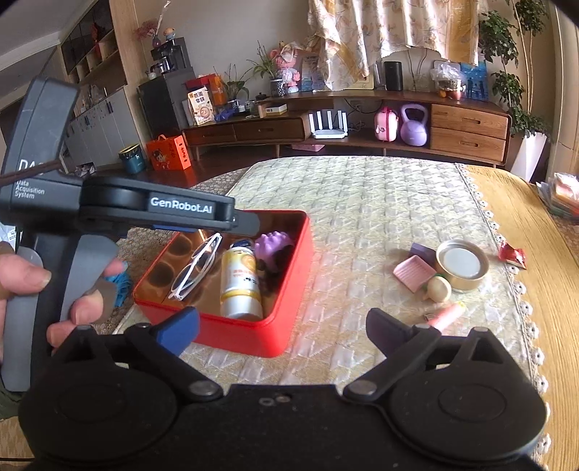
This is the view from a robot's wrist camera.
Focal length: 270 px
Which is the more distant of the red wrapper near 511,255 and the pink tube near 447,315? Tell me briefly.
Probably the red wrapper.
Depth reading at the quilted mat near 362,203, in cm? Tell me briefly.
Depth: 46.3 cm.
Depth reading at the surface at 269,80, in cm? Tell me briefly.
About 182.1 cm.
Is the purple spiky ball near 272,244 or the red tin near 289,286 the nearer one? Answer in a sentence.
The nearer one is the red tin.
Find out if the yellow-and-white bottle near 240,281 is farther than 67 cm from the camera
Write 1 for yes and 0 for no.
0
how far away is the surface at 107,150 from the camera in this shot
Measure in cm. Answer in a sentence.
I'd say 286.7 cm.
